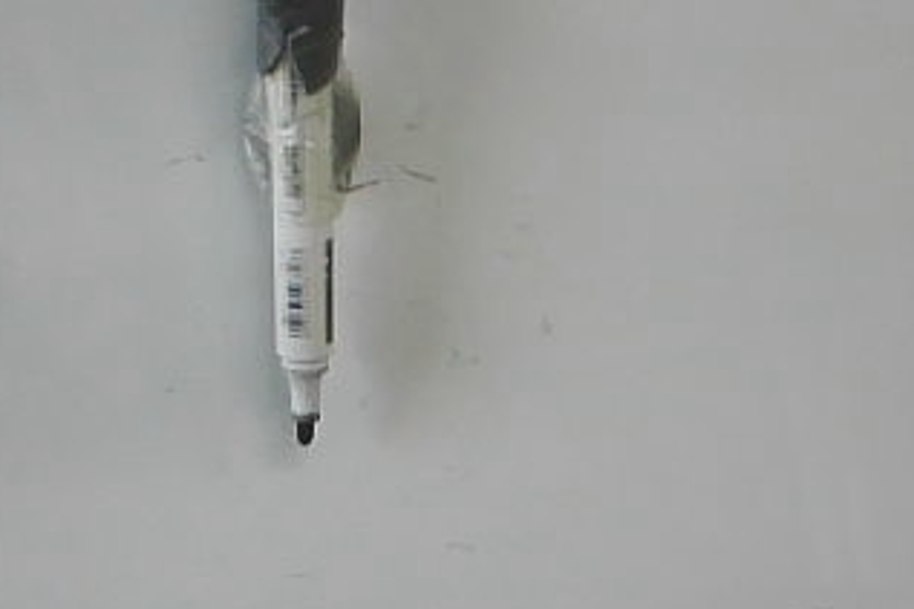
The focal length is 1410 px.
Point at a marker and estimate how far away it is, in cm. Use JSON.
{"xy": [304, 105], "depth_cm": 34.1}
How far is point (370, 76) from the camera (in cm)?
36.6
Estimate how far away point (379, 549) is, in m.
0.412
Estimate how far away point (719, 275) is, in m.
0.398
